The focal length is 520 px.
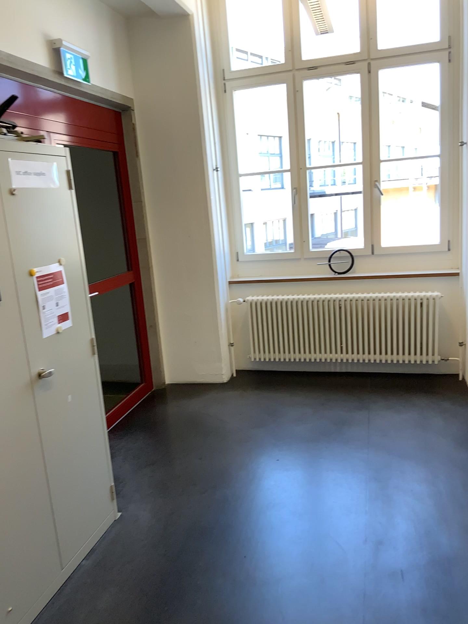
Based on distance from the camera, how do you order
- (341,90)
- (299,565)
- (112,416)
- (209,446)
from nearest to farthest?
(299,565)
(209,446)
(112,416)
(341,90)

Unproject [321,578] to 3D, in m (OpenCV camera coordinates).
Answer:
(0.38, 1.16, 2.20)

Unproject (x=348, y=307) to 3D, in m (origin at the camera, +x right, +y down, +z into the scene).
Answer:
(1.00, 0.02, 4.47)

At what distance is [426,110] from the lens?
425 centimetres

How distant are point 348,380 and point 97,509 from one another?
2563 mm

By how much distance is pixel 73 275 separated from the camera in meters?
2.40

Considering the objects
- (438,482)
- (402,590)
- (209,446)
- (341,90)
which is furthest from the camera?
(341,90)

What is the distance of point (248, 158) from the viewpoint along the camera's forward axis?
4742mm

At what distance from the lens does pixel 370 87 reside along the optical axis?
4.29 metres

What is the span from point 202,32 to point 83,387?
10.4 ft

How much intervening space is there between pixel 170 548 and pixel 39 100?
8.51ft

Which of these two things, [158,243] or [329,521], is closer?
[329,521]

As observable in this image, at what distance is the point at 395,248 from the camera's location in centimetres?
461

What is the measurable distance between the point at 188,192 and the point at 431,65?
220cm

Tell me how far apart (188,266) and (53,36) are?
1983 millimetres

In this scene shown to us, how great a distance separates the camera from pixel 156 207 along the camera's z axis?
14.7 feet

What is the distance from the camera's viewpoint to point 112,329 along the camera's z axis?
467 cm

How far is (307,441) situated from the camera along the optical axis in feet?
11.2

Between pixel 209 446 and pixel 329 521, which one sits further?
pixel 209 446

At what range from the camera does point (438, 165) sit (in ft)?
14.1

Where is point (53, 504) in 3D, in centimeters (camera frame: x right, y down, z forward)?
(-77, 86, 223)

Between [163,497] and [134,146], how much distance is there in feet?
9.12

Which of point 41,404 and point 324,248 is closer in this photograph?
point 41,404
